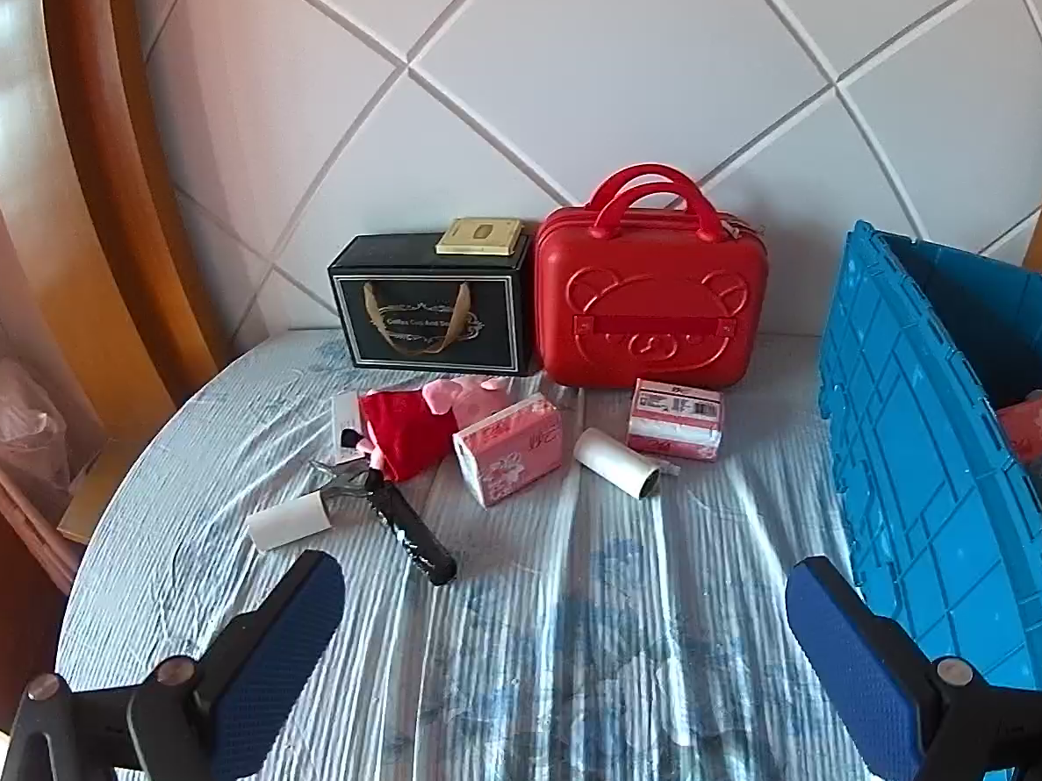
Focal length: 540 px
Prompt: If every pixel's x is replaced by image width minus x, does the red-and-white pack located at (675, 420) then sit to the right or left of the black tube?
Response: left

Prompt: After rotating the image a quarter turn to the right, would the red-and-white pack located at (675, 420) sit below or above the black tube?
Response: below

